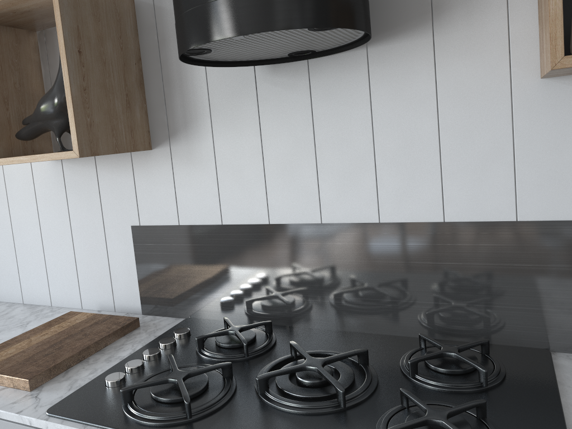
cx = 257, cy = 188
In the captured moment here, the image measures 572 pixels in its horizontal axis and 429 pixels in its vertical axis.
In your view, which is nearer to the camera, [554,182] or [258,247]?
[554,182]

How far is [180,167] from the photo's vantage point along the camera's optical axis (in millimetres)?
1481

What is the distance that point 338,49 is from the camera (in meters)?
1.20

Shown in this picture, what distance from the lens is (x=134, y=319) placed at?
4.94ft

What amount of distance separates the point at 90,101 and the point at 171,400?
30.3 inches

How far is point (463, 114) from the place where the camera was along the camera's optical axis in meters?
1.12

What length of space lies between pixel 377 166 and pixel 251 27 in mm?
519

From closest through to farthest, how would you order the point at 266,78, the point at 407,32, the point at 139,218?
the point at 407,32
the point at 266,78
the point at 139,218

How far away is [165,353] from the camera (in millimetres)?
1288

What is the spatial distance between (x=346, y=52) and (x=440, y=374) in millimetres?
764

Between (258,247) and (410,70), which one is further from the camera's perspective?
(258,247)

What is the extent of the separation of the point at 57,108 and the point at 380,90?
34.8 inches

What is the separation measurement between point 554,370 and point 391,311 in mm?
365

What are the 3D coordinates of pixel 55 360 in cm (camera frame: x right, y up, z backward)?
(-51, -44, -126)

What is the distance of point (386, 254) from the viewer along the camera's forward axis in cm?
124

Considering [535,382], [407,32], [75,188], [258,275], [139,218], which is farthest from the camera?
[75,188]

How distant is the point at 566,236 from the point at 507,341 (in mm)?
279

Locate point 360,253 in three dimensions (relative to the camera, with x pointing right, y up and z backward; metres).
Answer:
(0.26, -0.17, -1.27)

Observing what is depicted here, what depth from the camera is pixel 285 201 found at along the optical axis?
1345mm

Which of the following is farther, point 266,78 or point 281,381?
point 266,78

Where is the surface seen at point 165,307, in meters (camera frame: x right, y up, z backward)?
(-0.29, -0.38, -1.58)

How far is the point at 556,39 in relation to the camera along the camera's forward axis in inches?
32.3

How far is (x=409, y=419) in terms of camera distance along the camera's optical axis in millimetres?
862
